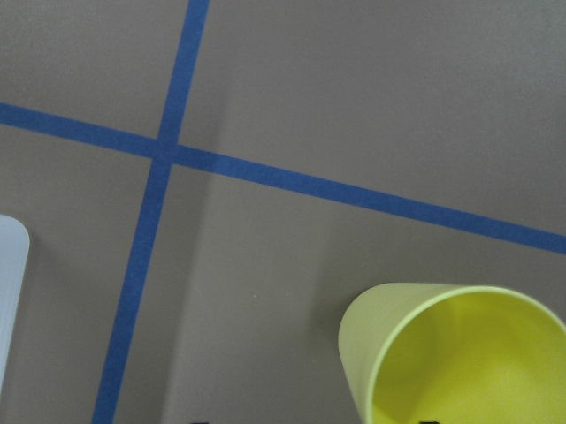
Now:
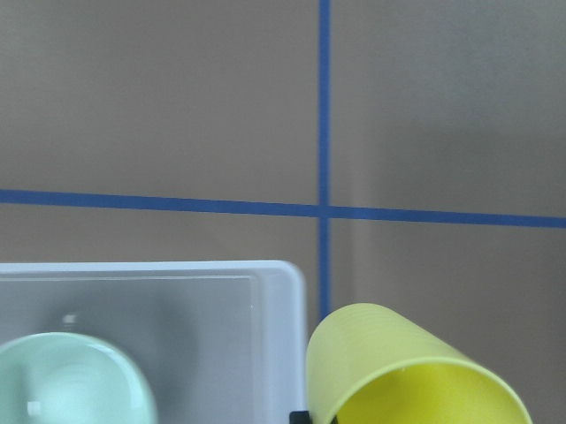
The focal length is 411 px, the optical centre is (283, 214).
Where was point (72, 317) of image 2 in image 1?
out of view
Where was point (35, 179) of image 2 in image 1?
out of view
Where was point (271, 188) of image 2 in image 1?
[14, 79]
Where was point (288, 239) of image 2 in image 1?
[26, 174]
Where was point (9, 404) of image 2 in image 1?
out of view
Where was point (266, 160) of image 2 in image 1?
[18, 28]
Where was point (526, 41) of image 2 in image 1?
out of view
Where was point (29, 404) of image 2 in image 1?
out of view
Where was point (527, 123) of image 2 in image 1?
[514, 68]
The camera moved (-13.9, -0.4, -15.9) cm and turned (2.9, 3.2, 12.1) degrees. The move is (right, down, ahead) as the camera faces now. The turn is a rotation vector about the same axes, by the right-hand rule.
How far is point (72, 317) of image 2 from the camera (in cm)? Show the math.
Same point in image 1: out of view, so can't triangulate
Depth by eye: about 31.9 cm
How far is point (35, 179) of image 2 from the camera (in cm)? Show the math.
Same point in image 1: out of view, so can't triangulate
Depth by eye: about 32.3 cm
